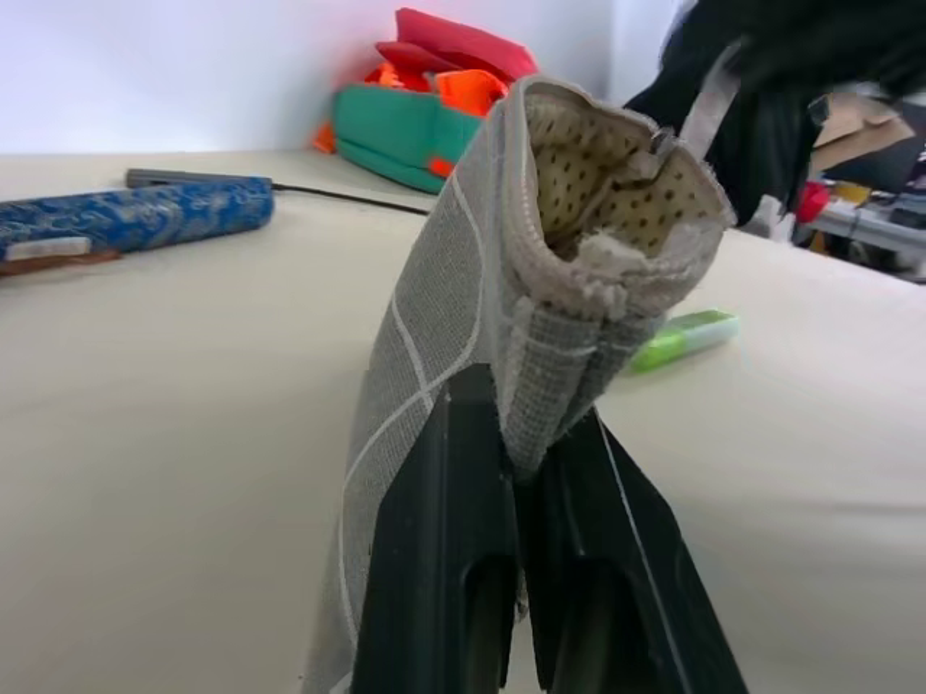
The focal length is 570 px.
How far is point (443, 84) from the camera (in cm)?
58.7
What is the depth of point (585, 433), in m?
0.069
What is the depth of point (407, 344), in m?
0.131
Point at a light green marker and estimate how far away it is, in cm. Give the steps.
Location: (692, 333)
Edges: (675, 319), (689, 355)
Size in the image = sqrt((689 - 675)**2 + (355 - 319)**2) = 39 px
Real size ~ 2.3 cm
Distance from the camera = focal length * real size / size in the image = 570 * 2.3 / 39 = 33.6 cm
